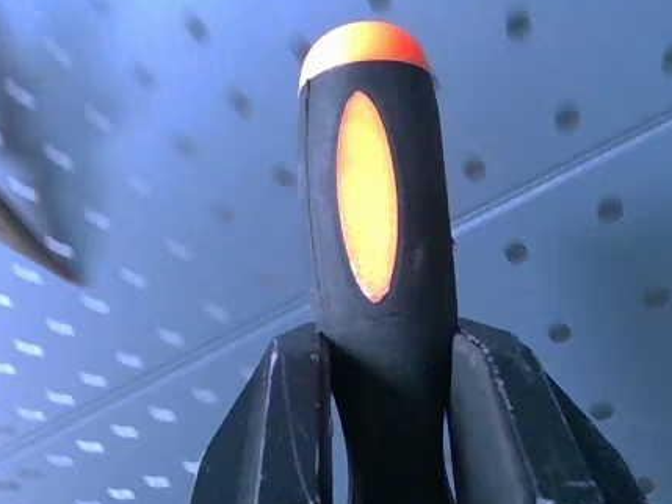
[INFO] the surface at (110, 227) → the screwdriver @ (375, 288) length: 6 inches
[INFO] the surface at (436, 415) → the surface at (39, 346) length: 8 inches
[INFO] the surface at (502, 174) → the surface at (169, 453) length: 6 inches
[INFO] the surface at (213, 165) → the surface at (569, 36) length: 4 inches
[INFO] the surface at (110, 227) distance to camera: 8 inches
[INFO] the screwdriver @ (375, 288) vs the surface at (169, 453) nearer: the screwdriver @ (375, 288)
